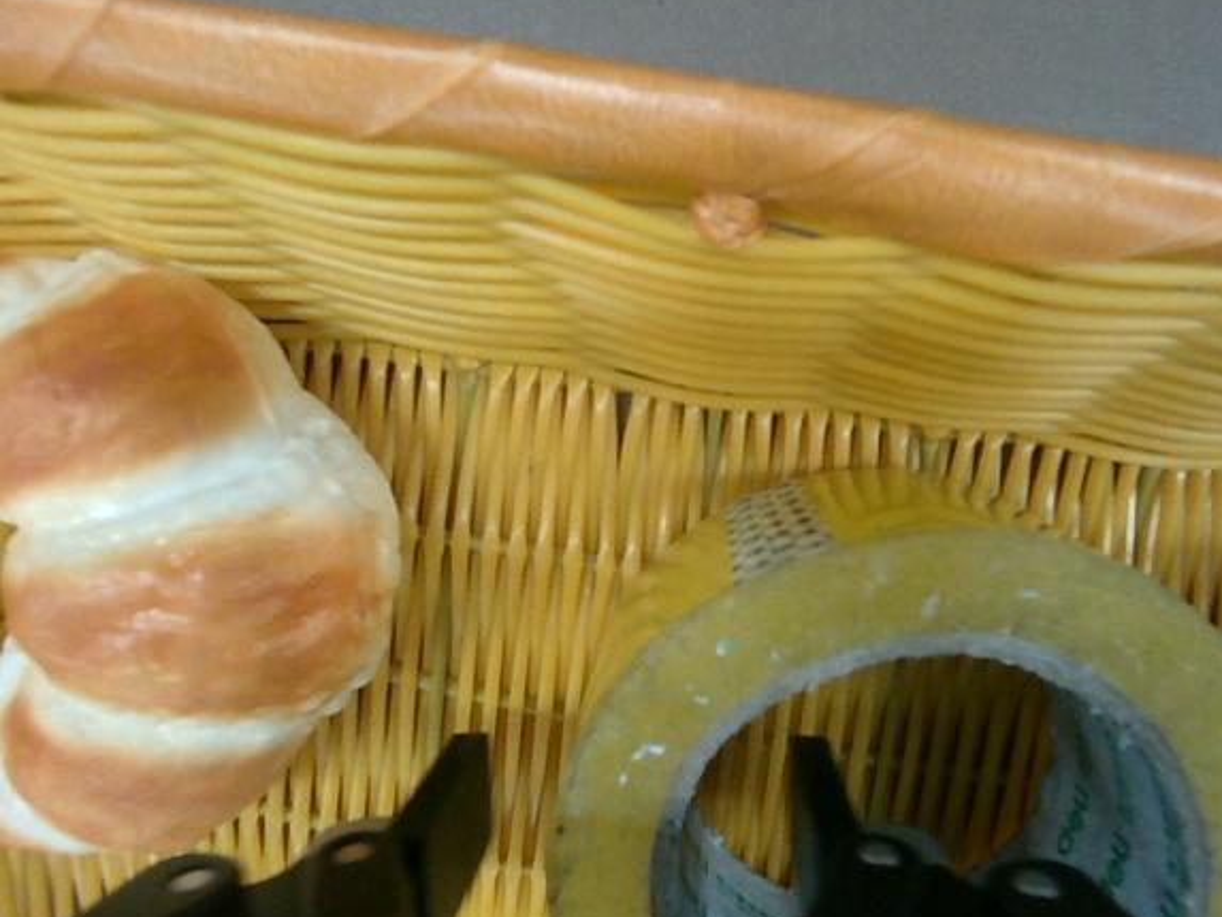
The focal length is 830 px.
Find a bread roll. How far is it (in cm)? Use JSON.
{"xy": [182, 540], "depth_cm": 11.1}
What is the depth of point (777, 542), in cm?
12.1
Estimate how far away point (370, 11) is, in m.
0.145
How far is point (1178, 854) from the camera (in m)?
0.124
